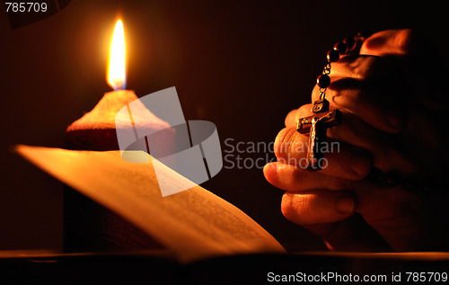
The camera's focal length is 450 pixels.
Query: How far does the metal crucifix located at (318,131) lie from the point of view of this shot?
A) 0.432 m B) 0.262 m C) 0.711 m D) 1.172 m
Result: B
Query: How far does the book page located at (153,210) lie from the point of view of this shot?
A) 0.094 m B) 0.046 m C) 0.191 m
Result: C
Query: How far does the lit candle located at (103,137) lie from the point of view of this shot?
A) 0.237 m B) 0.127 m C) 0.068 m
Result: A
Query: How far does pixel (403,218) lie from the point of view of this shot?
A) 0.593 m B) 0.300 m
Result: B
Query: How far does pixel (345,242) lie from the point of view of this shot?
A) 0.615 m B) 0.337 m
Result: B
